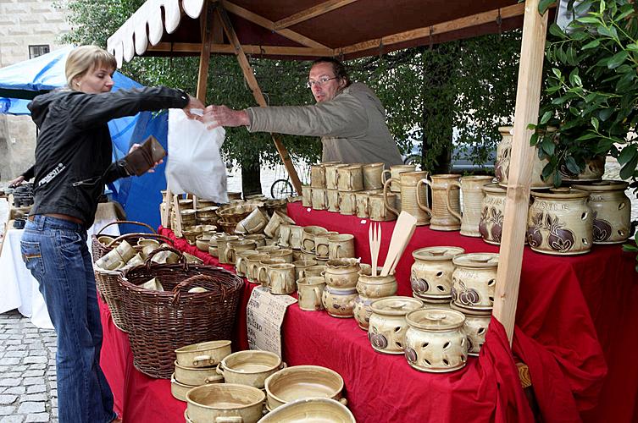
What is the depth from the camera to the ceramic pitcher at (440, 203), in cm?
204.7
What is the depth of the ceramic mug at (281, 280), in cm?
218.8
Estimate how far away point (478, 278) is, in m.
1.607
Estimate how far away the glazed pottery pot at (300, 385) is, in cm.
181.7
